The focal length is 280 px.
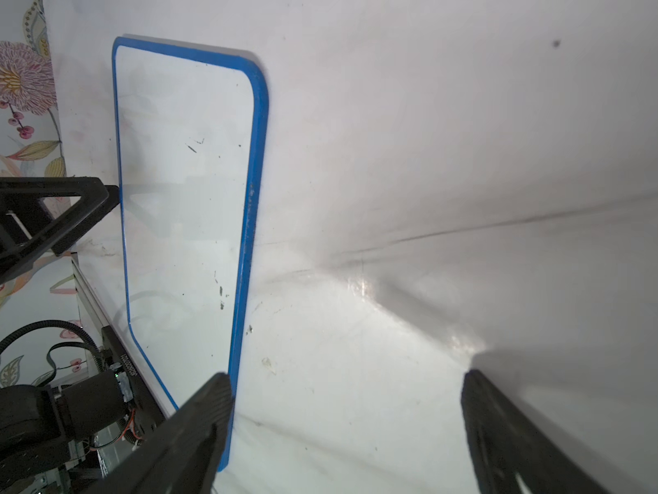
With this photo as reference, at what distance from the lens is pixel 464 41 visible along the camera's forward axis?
7.9cm

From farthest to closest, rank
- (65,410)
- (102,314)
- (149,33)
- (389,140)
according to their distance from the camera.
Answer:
(102,314) → (65,410) → (149,33) → (389,140)

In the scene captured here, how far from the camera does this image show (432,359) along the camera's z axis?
10.7 centimetres

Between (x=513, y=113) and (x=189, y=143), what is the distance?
190mm

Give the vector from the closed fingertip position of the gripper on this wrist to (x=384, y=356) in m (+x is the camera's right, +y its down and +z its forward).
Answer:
(0.018, -0.003, 0.025)

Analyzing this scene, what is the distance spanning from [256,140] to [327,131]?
1.79 inches

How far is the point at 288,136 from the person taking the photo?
13.1 cm

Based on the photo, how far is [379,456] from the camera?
0.132 m

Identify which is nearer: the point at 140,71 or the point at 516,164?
the point at 516,164

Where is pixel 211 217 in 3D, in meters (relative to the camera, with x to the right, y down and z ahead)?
(-0.078, -0.019, 0.190)

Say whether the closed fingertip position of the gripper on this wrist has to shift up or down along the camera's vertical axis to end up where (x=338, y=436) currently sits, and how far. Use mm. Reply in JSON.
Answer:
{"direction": "down", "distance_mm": 45}

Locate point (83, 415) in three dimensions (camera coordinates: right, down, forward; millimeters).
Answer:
(-282, 181, 344)

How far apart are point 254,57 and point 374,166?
0.086 metres

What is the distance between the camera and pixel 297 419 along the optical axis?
16.8 cm

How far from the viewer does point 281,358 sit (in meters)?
0.168

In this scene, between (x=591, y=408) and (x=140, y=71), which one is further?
(x=140, y=71)

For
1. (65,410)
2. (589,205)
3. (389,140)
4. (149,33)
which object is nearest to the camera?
(589,205)

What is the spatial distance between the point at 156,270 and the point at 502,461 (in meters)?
0.287

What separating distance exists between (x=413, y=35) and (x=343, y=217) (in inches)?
2.57

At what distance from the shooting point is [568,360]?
3.10 inches

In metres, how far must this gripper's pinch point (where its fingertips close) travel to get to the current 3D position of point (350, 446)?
0.067

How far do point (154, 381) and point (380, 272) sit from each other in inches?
13.33

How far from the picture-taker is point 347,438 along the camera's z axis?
5.68 inches

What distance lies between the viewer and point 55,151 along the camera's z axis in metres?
0.505

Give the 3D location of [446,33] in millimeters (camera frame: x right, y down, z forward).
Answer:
(36, -61, 81)

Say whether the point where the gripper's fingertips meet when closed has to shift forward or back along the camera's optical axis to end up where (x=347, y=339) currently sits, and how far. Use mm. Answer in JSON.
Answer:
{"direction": "forward", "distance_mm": 36}

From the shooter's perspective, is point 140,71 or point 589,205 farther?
point 140,71
